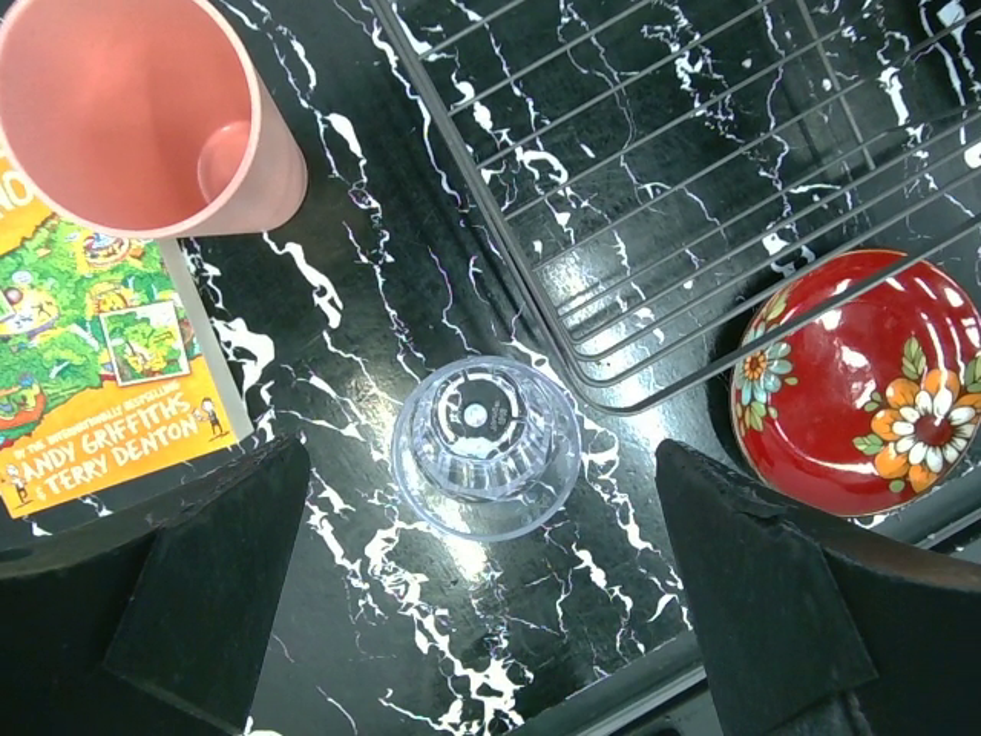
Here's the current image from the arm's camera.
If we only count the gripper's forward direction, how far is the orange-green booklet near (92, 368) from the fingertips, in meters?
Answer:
roughly 0.119 meters
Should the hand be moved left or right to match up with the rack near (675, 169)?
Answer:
right
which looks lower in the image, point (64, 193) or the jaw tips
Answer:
the jaw tips
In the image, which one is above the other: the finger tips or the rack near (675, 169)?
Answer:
the rack near (675, 169)
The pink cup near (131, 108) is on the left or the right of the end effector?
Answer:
left
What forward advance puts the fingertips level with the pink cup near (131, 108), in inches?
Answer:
roughly 6.6 inches
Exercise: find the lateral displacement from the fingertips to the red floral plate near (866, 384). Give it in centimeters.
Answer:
22.7 centimeters right
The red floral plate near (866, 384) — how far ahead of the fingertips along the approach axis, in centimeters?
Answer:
roughly 14.6 centimeters
